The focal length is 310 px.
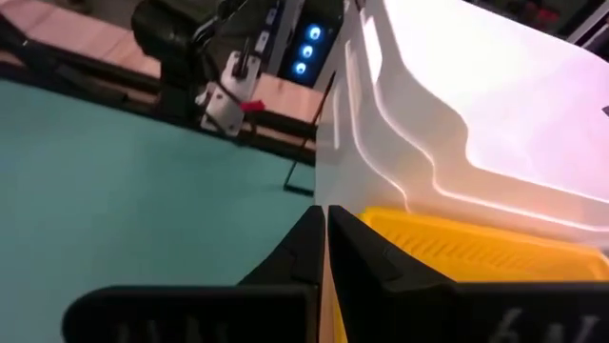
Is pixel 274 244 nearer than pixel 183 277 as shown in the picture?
No

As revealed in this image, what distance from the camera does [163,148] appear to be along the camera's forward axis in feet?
1.252

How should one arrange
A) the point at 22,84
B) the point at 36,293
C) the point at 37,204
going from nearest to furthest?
the point at 36,293
the point at 37,204
the point at 22,84

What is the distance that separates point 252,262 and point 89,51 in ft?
1.208

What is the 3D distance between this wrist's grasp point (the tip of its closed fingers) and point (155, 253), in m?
0.260

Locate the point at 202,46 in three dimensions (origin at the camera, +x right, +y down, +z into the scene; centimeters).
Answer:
(-10.7, -13.3, 32.7)

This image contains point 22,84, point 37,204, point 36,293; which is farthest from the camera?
point 22,84

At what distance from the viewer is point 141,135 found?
1.252 feet

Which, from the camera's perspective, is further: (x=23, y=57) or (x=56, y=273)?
(x=23, y=57)

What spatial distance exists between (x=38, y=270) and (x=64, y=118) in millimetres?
184

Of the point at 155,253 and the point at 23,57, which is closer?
the point at 155,253

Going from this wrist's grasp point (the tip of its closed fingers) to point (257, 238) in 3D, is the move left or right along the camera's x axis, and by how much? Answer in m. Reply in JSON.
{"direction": "left", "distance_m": 0.062}

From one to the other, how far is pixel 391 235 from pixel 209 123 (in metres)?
0.319

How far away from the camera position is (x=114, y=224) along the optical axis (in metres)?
0.311

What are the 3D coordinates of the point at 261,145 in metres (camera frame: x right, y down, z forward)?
(-0.057, -0.036, 0.423)

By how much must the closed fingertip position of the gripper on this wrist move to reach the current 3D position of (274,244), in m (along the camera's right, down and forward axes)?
(-0.043, 0.064, 0.245)

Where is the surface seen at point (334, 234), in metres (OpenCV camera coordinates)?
(0.009, 0.019, 0.093)

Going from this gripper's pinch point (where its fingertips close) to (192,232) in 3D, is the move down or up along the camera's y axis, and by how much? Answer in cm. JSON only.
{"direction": "down", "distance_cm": 4.6}

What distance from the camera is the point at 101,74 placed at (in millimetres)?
404

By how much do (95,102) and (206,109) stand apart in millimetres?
136

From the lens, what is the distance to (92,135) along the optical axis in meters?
0.362

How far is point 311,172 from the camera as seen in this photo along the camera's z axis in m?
0.433

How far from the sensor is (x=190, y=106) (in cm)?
40.0

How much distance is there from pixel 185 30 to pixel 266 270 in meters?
0.320

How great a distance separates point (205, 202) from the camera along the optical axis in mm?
357

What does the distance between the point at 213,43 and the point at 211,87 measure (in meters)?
0.101

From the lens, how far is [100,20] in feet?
1.582
